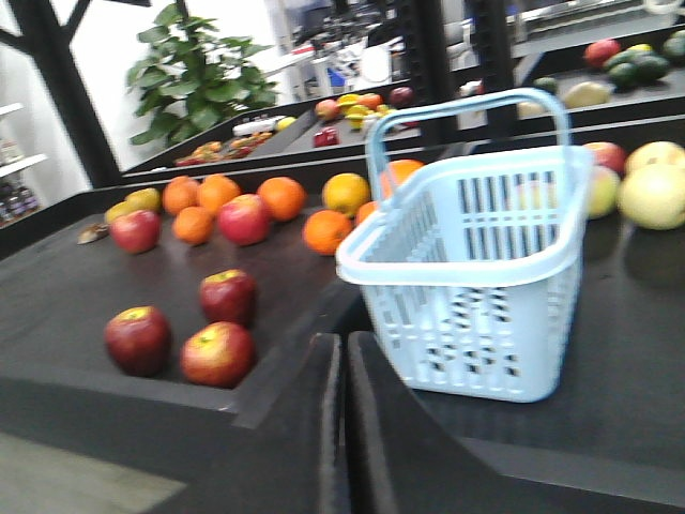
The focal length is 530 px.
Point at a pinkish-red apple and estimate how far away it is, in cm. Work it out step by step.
Location: (227, 291)
Edge pixels: (200, 297), (256, 297)
Size in the image = 256 - 200 = 56 px
Real size ≈ 7.2 cm
Depth = focal length · real size / size in the image = 530 · 7.2 / 56 = 68.1 cm
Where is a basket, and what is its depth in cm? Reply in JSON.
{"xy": [493, 230], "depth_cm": 66.5}
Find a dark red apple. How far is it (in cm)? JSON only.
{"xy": [139, 332], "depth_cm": 64.0}
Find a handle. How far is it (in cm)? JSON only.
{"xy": [377, 160], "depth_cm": 53.2}
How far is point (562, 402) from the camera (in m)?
0.457
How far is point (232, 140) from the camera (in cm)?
208.7
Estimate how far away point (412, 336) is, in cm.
47.2
